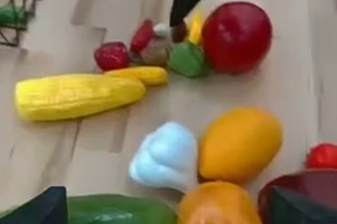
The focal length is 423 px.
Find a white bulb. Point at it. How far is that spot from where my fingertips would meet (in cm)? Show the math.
Where the fingertips would meet: pixel (168, 204), depth ≈ 11.0 cm
White bulb: pixel (164, 154), depth ≈ 32.4 cm
Ahead = object depth - fingertip depth = 32.4 - 11.0 = 21.4 cm
Right of the fingertips ≈ 1.6 cm
Down from the fingertips ≈ -0.1 cm
Straight-line distance = √(ahead² + right² + down²) = √(21.4² + 1.6² + (-0.1)²) = 21.5 cm
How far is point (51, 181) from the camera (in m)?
0.372
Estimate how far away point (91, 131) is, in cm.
39.7
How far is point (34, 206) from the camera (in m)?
0.092
